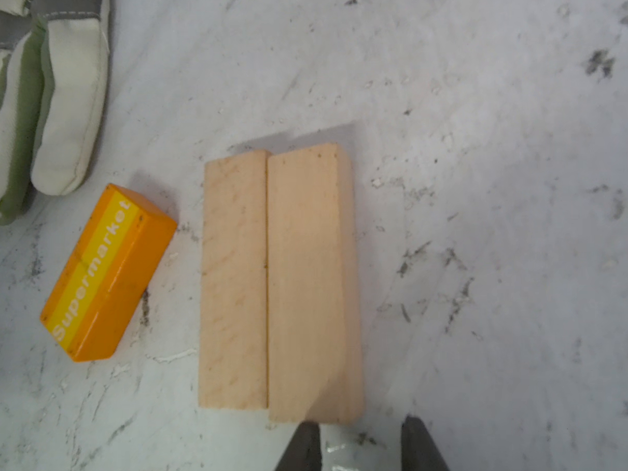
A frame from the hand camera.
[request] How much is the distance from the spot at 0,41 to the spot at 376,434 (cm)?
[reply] 26.4 centimeters.
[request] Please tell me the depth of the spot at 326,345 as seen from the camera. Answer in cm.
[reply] 9.7 centimeters.
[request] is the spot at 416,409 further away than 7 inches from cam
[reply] Nope.
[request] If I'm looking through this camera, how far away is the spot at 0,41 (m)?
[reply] 0.211 meters.
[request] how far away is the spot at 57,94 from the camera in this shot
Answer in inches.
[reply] 7.2 inches.
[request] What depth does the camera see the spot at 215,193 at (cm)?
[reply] 12.3 centimeters.
